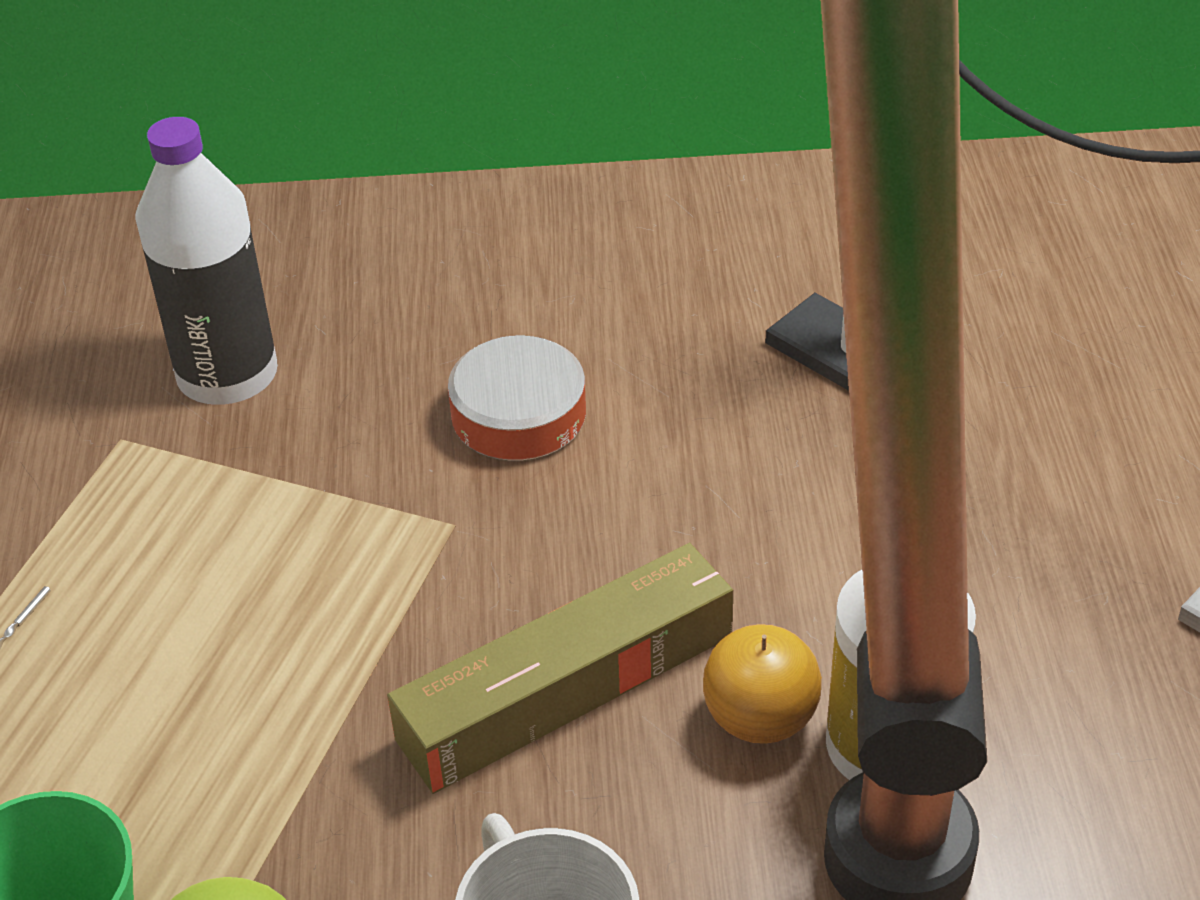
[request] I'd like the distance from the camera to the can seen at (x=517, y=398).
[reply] Roughly 1188 mm
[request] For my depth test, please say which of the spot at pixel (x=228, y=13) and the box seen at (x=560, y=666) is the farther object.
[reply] The spot at pixel (x=228, y=13)
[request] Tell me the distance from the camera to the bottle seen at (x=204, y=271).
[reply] Roughly 1167 mm
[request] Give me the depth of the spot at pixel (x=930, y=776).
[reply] Roughly 882 mm
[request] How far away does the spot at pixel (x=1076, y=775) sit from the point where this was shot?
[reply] Roughly 1022 mm
